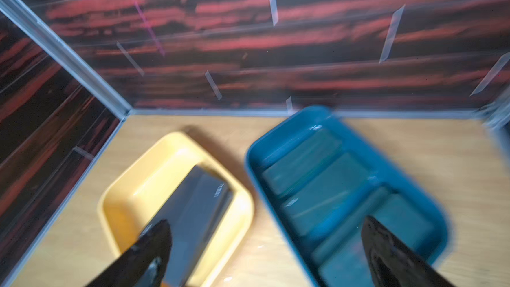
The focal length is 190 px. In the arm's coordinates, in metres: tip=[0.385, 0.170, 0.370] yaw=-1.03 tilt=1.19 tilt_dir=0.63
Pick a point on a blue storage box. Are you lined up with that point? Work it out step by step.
Blue storage box: pixel (320, 225)
Spot straight below the gripper: (305, 280)
Error right in the picture ≈ 0.043 m
Error up in the picture ≈ 0.080 m
Picture right, in the arm's axes = (cos(yaw), sin(yaw)) = (cos(-1.03), sin(-1.03)) = (0.515, -0.857)
Picture up, in the arm's axes = (-sin(yaw), cos(yaw)) = (0.857, 0.515)
Move = error right × picture right + error up × picture up = 0.043 × (0.515, -0.857) + 0.080 × (0.857, 0.515) = (0.091, 0.004) m
Goal = tip + move = (0.385, 0.170) + (0.091, 0.004) = (0.476, 0.174) m
Length of the move = √(0.091² + 0.004²) = 0.091 m
Lined up (within 0.02 m)? 0.091 ≥ 0.02, so no
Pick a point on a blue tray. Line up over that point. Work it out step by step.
Blue tray: pixel (315, 118)
Spot straight below the gripper: (305, 280)
Error right in the picture ≈ 0.070 m
Error up in the picture ≈ 0.315 m
Picture right, in the arm's axes = (cos(yaw), sin(yaw)) = (cos(-1.03), sin(-1.03)) = (0.515, -0.857)
Picture up, in the arm's axes = (-sin(yaw), cos(yaw)) = (0.857, 0.515)
Move = error right × picture right + error up × picture up = 0.070 × (0.515, -0.857) + 0.315 × (0.857, 0.515) = (0.306, 0.102) m
Goal = tip + move = (0.385, 0.170) + (0.306, 0.102) = (0.691, 0.272) m
Length of the move = √(0.306² + 0.102²) = 0.323 m
Lined up already (within 0.02 m)? 0.323 ≥ 0.02, so no
